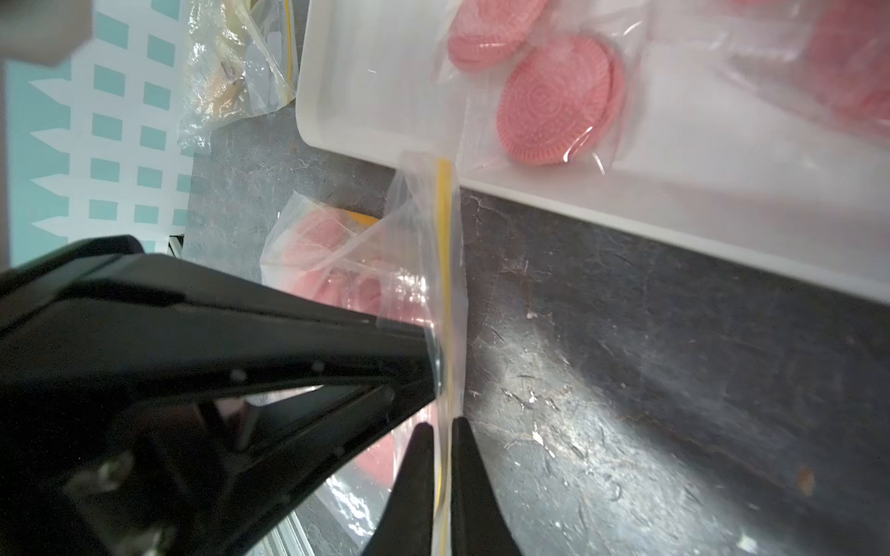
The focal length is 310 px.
* **the white tray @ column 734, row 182 forward offset from the fingertips along the approach axis (inches):** 1.2
* **the ziploc bag @ column 239, row 84 offset from fingertips (inches):** left 7.6, up 4.0, forward 11.0
* **the white tray sideways distance from gripper (inches):** right 3.4
